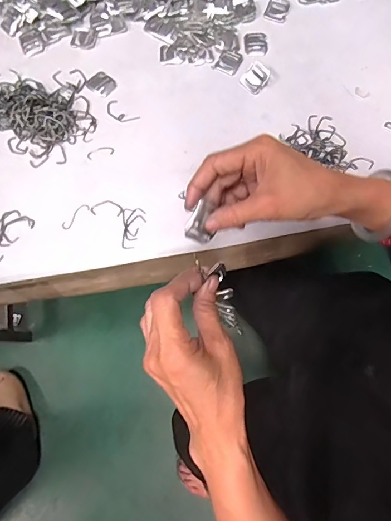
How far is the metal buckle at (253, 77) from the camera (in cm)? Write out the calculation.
Edges: (266, 66), (245, 89)
True size ≈ 4.0 cm
Size in pixels = √((266 - 245)² + (89 - 66)²) = 31 px
Focal length ≈ 390 px
Depth = focal length × true size / size in pixels = 390 × 4.0 / 31 = 50.3 cm
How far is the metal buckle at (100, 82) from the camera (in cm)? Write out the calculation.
Edges: (91, 76), (111, 92)
True size ≈ 3.4 cm
Size in pixels = √((111 - 91)² + (92 - 76)²) = 26 px
Depth = focal length × true size / size in pixels = 390 × 3.4 / 26 = 51.0 cm
